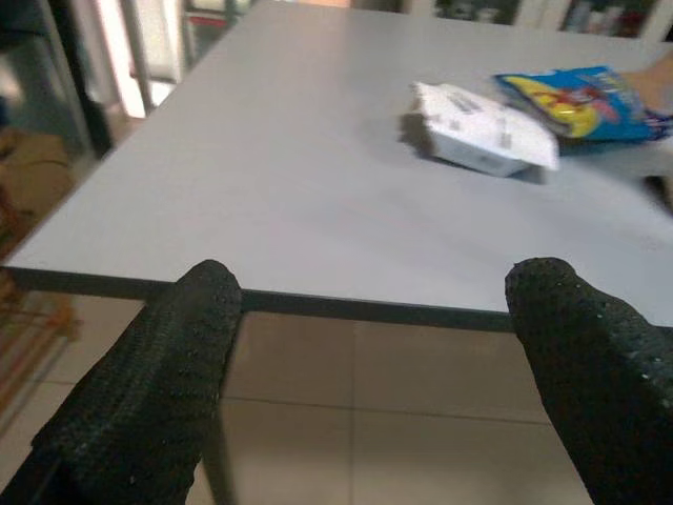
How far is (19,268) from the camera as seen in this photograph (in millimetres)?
222

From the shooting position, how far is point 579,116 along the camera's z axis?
35.8cm

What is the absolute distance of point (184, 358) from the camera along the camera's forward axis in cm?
7.0

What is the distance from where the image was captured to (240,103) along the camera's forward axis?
1.318ft

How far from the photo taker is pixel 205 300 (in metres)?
0.08

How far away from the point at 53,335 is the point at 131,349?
1.11 metres

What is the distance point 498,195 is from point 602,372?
26.1cm

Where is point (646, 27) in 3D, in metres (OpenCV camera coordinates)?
(0.824, -0.586, 1.123)

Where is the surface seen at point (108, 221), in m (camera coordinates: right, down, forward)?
(-0.138, -0.016, 0.258)

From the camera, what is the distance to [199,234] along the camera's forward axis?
0.25 meters

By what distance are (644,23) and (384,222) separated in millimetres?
1301

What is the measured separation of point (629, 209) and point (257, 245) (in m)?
0.27

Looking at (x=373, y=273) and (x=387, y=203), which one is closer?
(x=373, y=273)

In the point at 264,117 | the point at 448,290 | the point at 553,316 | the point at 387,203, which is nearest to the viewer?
the point at 553,316

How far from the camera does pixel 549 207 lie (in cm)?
30.1

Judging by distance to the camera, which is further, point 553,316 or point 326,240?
point 326,240

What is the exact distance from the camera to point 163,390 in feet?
0.21

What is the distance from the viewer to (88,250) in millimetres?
237

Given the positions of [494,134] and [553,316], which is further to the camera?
[494,134]

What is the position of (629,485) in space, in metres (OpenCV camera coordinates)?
(0.043, 0.035, 0.062)

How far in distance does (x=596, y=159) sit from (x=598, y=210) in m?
0.09

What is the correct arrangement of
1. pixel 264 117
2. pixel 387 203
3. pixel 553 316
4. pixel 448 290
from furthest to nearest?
pixel 264 117 → pixel 387 203 → pixel 448 290 → pixel 553 316

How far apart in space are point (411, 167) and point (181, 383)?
0.29 m
